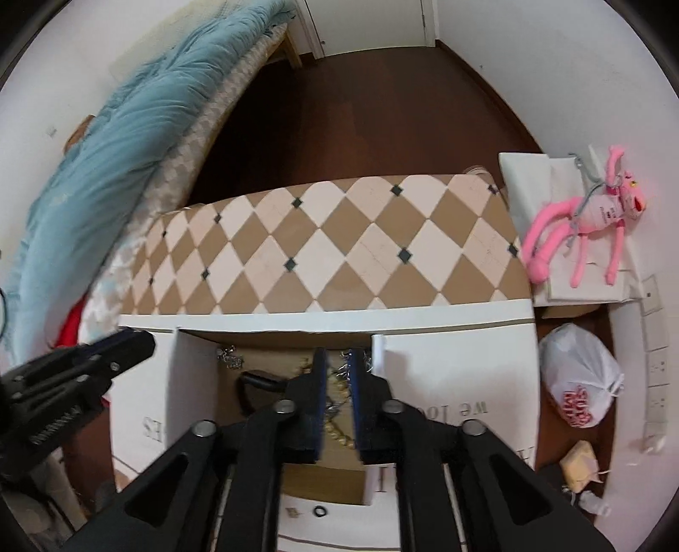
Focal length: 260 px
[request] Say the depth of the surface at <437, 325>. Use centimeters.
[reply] Its depth is about 22.4 cm.
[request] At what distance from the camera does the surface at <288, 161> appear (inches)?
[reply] Looks like 39.2 in.
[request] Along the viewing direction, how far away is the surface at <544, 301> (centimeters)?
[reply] Roughly 42.5 cm from the viewpoint.
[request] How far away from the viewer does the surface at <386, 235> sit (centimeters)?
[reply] Its depth is about 26.6 cm.
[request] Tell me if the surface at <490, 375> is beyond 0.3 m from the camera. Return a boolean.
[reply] false
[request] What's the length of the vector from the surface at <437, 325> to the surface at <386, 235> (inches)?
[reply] About 4.2 in apart.
